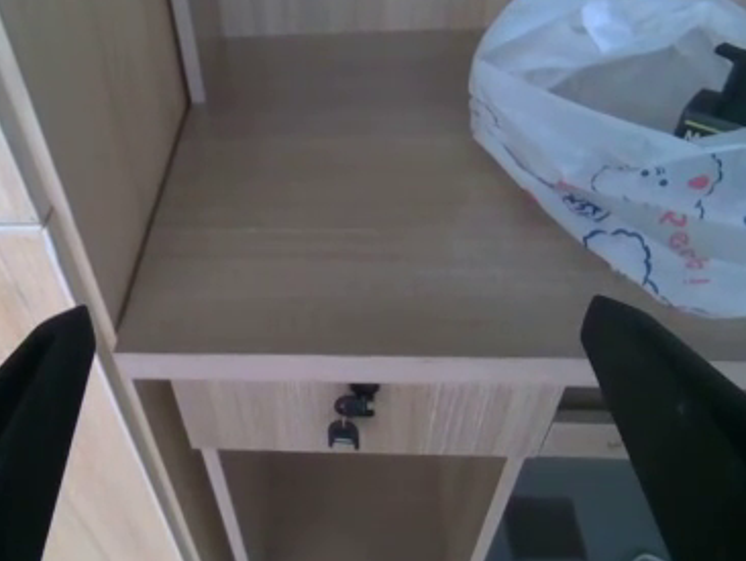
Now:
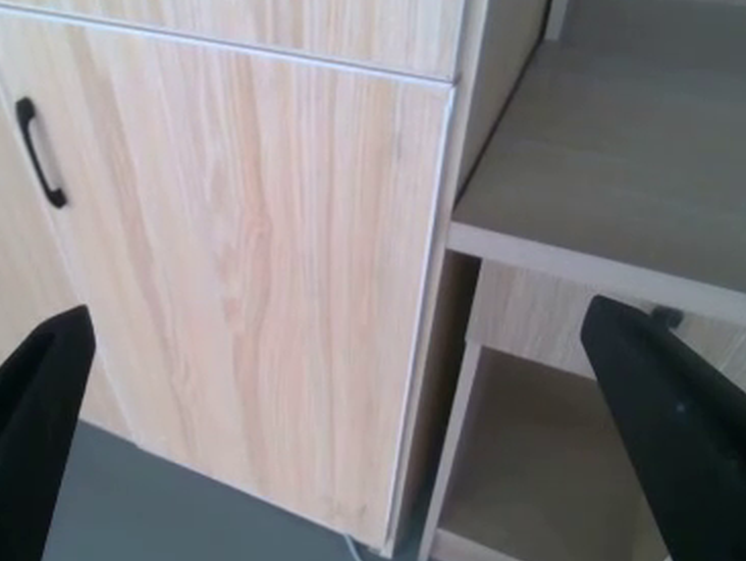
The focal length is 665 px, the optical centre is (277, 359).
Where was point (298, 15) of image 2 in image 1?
out of view
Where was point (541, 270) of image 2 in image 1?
[225, 377]
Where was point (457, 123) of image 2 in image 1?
[74, 255]
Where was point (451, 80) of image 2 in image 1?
[38, 221]
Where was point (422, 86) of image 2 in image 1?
[11, 232]
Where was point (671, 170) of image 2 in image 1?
[332, 229]
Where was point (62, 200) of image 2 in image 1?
out of view
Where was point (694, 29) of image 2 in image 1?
[333, 65]
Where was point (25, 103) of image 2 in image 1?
out of view
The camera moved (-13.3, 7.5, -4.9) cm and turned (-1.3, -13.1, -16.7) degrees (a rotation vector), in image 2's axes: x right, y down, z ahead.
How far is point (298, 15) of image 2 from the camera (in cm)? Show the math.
Match in image 1: out of view, so can't triangulate
Depth ≈ 44.5 cm
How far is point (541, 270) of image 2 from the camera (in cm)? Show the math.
Match in image 1: (225, 377)
Lens distortion: small
With the camera's turn undone = (225, 377) rotated by (1.3, 13.1, 16.7) degrees = (375, 369)
Disparity in x = 375 − 541 = -166 px
Pixels from centre = 375 − 277 = 98 px
Depth = (focal length × move right − pixels from centre × move ahead) ÷ disparity = (665 × (-13.3) − 98 × (-4.9)) ÷ (-166) = (-8844.5 − (-480.2)) ÷ (-166) = -8364.3 ÷ (-166) = 50.4 cm
